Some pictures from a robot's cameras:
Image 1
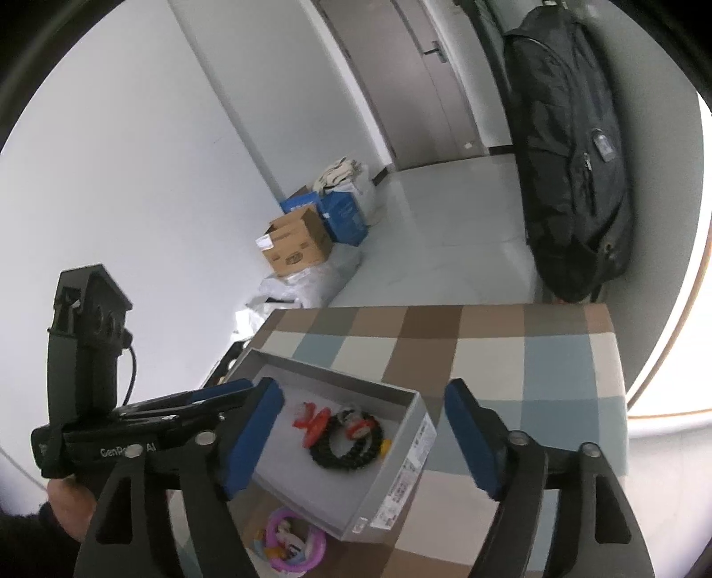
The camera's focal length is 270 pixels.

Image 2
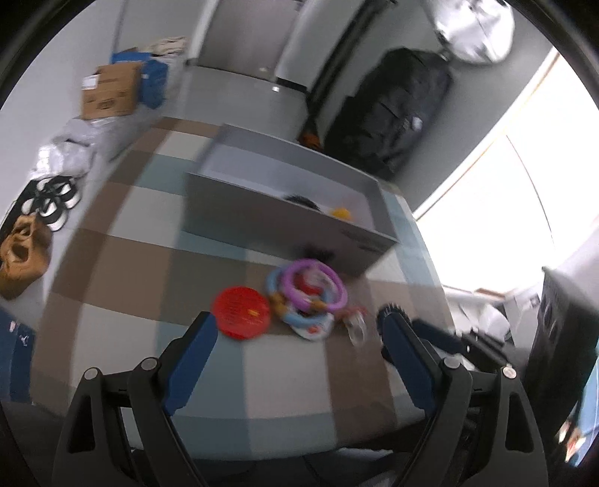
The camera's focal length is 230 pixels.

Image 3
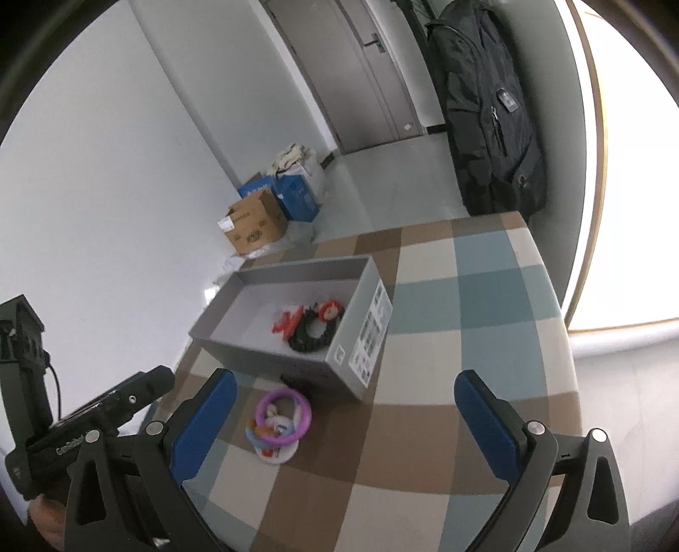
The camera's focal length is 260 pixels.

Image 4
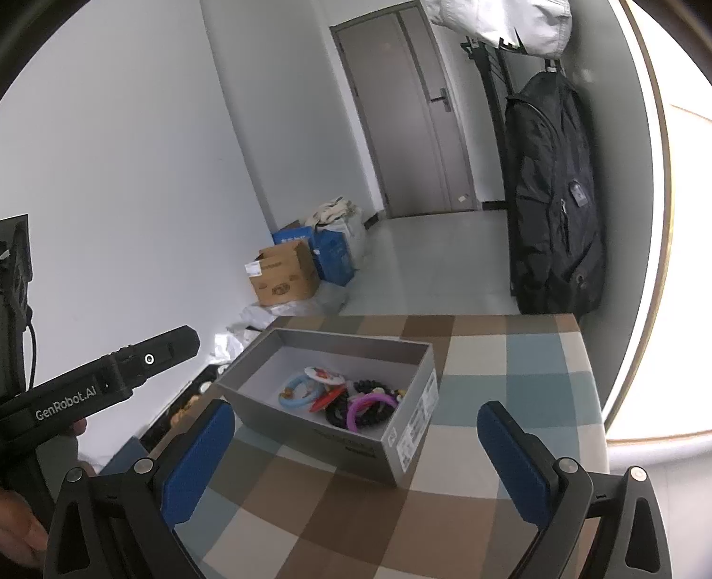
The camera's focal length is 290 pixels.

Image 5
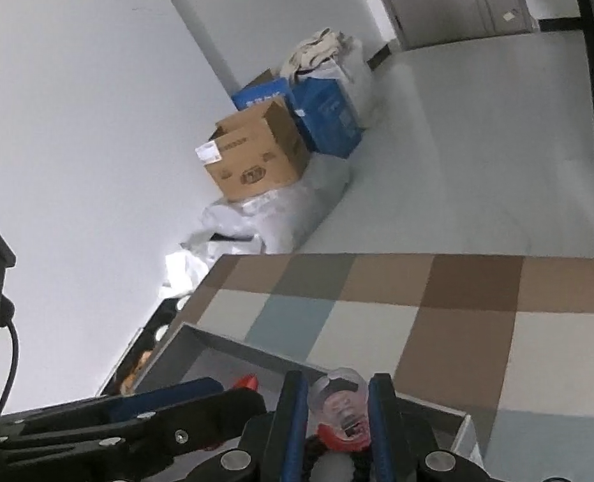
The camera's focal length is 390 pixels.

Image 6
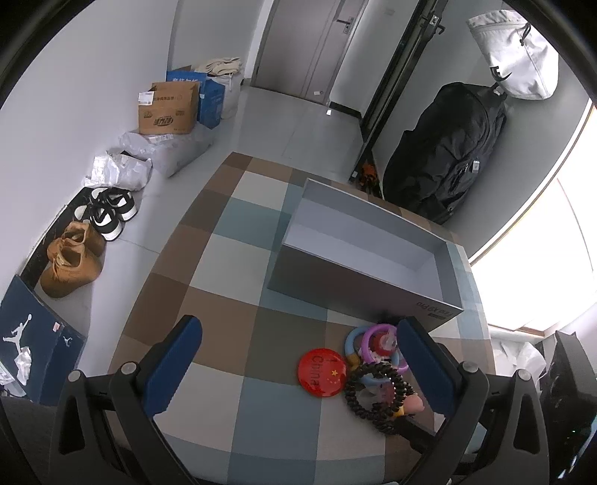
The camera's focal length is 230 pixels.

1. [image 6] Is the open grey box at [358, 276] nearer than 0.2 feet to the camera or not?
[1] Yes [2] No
[2]
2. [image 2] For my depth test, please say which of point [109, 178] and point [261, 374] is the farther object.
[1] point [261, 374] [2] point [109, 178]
[2]
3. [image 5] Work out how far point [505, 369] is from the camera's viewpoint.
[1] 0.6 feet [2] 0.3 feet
[1]
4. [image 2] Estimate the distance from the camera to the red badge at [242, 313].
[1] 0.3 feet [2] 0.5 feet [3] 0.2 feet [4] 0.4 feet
[2]
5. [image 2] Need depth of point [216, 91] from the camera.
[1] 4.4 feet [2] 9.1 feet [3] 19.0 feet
[1]
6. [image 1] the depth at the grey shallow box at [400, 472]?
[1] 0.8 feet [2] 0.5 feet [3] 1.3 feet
[2]
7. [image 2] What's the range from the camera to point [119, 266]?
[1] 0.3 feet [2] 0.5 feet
[2]
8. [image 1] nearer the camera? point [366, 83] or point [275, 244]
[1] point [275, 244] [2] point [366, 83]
[1]
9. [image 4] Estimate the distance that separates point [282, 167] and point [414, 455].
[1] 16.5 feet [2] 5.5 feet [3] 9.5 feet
[2]
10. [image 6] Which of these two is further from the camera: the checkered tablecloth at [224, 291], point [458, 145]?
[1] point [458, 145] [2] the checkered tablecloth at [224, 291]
[1]
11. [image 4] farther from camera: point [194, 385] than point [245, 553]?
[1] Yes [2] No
[1]
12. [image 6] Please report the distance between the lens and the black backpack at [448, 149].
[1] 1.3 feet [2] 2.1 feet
[1]
